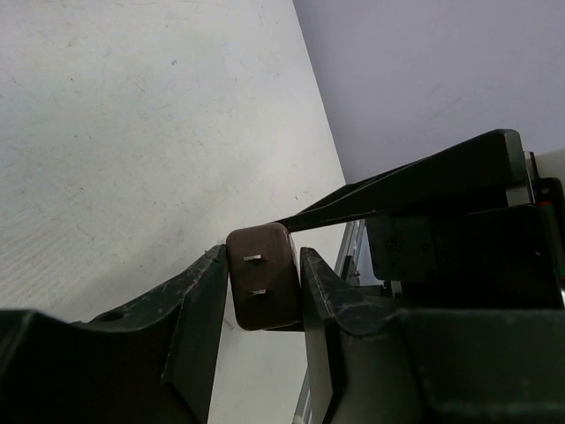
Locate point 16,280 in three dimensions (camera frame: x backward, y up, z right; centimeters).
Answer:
(-14.3, -2.7, -10.9)

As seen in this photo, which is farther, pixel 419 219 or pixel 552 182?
pixel 419 219

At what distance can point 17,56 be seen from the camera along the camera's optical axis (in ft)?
0.517

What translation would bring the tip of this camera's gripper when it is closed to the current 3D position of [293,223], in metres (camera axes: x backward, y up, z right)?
(-0.019, 0.013, 0.014)

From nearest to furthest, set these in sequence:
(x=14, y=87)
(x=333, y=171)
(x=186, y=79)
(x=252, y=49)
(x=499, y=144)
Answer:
1. (x=499, y=144)
2. (x=14, y=87)
3. (x=186, y=79)
4. (x=252, y=49)
5. (x=333, y=171)

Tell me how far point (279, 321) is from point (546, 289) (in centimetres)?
9.9

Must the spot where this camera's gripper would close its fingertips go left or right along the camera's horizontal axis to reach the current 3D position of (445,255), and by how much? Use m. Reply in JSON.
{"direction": "right", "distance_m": 0.086}

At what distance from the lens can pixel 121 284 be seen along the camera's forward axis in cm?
19.0

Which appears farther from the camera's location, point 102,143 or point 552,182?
point 102,143

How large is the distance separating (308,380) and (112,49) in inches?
14.64

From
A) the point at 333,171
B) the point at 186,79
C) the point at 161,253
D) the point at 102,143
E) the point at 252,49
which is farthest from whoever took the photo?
the point at 333,171

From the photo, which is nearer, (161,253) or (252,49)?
(161,253)

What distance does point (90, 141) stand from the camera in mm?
185

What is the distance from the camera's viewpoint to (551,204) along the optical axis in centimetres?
13.2

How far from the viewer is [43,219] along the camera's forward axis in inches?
6.19

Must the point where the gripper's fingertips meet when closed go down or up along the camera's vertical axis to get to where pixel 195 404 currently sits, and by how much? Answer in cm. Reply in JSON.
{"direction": "down", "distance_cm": 3.4}

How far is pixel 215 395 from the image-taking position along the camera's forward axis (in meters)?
0.246

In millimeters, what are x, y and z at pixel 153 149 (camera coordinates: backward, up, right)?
(-227, 43, -81)

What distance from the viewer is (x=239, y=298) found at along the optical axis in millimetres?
136

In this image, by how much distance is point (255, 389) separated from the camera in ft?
0.968

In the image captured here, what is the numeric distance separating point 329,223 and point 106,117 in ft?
0.461

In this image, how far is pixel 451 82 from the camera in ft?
2.026

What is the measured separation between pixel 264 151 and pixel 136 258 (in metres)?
0.215

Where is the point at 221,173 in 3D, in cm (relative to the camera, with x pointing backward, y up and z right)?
(-29.7, 3.6, -4.7)

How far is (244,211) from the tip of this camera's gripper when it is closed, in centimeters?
17.8

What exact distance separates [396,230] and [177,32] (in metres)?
0.225

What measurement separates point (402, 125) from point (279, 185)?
39.1 centimetres
